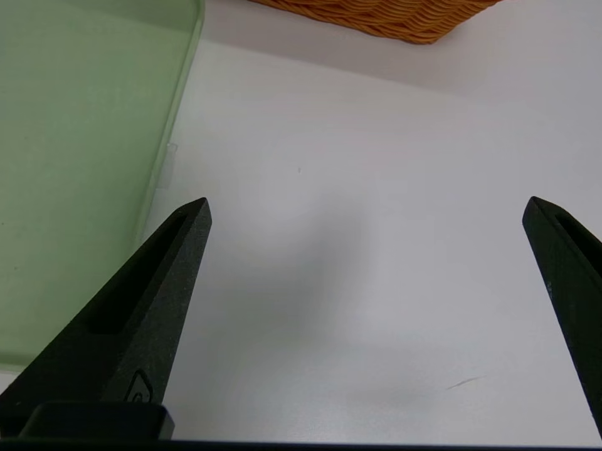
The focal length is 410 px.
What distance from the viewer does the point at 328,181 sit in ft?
0.877

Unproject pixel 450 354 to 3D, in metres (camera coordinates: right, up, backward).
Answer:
(0.091, -0.078, -0.239)

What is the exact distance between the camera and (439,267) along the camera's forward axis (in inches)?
10.11

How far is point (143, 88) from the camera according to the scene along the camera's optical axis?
0.889 ft

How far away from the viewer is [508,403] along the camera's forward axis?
23.3cm

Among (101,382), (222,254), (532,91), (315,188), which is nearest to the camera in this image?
(101,382)

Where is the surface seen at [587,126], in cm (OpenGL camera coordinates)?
(23.4, 8.1, -31.4)

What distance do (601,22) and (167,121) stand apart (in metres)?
0.396

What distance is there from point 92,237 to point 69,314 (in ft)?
0.143

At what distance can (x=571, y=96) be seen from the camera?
322 millimetres

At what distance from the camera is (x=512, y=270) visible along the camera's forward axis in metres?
0.263

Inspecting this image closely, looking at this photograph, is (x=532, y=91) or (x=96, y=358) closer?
(x=96, y=358)

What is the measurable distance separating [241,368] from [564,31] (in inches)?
15.32

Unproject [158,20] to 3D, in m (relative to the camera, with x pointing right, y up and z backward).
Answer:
(-0.098, 0.142, -0.289)

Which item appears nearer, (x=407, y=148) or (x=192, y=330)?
(x=192, y=330)

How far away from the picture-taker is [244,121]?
27.4cm

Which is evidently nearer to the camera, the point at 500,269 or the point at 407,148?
the point at 500,269

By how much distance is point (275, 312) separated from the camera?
235mm

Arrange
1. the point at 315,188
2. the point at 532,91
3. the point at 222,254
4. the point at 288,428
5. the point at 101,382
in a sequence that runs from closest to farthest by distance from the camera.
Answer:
the point at 101,382
the point at 288,428
the point at 222,254
the point at 315,188
the point at 532,91

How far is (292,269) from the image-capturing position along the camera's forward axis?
245 mm

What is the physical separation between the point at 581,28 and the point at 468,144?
18.9 cm

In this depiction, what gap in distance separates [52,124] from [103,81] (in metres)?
0.041

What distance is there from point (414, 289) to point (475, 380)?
0.212ft
